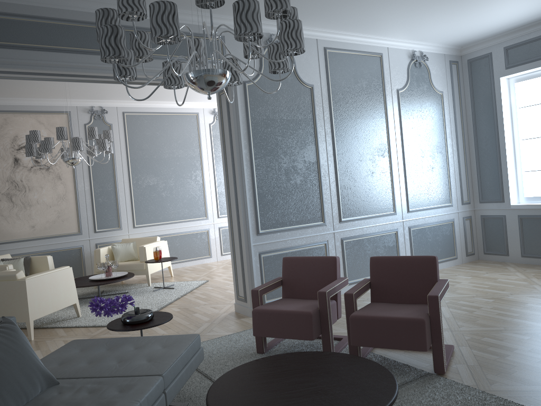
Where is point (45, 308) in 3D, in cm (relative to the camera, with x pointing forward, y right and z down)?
(443, -212, 108)

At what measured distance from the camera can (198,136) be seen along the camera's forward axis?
803 cm

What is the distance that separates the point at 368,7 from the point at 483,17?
1455mm

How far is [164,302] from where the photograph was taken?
5.24 meters

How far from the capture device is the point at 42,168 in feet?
22.1

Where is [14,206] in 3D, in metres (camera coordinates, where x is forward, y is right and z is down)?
(6.54, -3.57, 0.17)

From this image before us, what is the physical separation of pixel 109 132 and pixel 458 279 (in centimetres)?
439

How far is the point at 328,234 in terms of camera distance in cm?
482

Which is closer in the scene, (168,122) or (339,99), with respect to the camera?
(339,99)

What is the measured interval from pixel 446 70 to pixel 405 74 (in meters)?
0.77

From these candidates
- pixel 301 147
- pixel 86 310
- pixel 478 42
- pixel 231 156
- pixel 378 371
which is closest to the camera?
pixel 378 371

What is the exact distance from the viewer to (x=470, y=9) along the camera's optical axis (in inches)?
181

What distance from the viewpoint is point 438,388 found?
2.52m

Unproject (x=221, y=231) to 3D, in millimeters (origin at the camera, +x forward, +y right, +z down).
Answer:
(8196, -855, 647)

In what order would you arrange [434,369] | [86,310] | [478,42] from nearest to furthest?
[434,369] < [86,310] < [478,42]

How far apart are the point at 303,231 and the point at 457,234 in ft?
7.81

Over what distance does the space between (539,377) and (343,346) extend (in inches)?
46.7

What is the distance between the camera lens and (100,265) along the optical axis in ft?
19.1

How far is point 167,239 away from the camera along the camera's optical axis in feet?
25.2

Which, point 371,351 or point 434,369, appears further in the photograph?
point 371,351

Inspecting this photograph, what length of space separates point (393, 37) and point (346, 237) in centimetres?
233

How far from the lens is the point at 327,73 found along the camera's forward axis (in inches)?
192

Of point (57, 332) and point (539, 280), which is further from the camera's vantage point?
point (539, 280)
